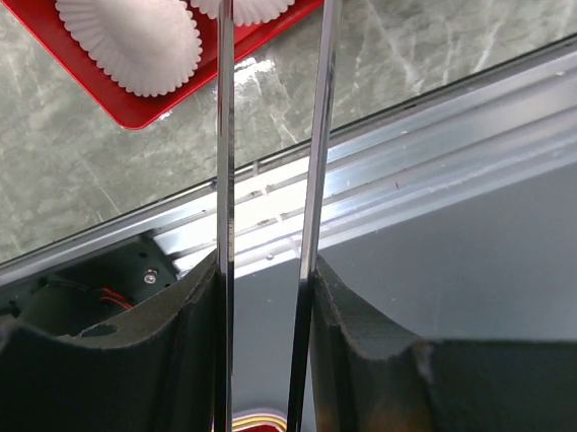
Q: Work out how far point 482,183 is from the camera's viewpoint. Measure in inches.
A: 12.4 inches.
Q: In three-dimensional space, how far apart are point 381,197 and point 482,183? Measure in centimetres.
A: 8.0 centimetres.
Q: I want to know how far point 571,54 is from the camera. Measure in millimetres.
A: 261 millimetres.
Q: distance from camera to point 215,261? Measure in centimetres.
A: 12.9 centimetres.
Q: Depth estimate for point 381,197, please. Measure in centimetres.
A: 32.0 centimetres.
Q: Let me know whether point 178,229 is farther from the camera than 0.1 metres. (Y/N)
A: Y.
